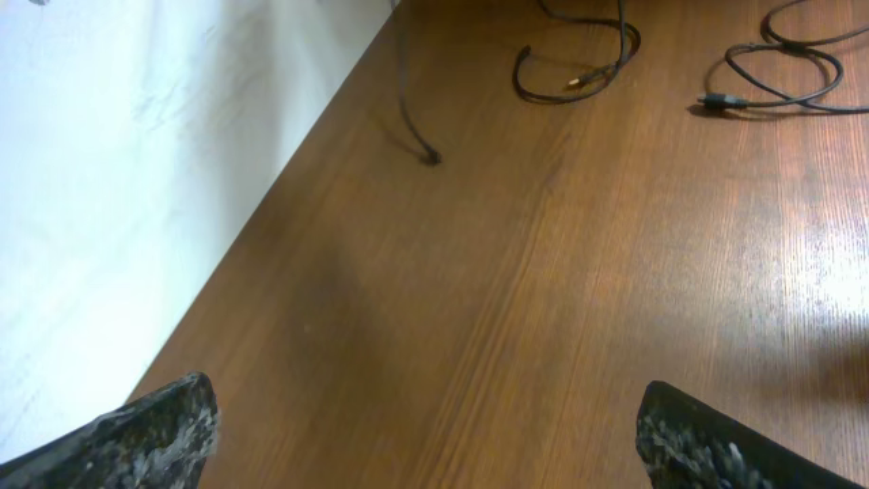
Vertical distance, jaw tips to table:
32.4 cm
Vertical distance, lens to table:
41.7 cm
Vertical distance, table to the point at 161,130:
17.4 cm
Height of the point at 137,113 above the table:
20.5 cm
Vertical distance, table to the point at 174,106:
18.1 cm
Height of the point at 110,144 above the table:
20.4 cm
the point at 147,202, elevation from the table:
13.3 cm
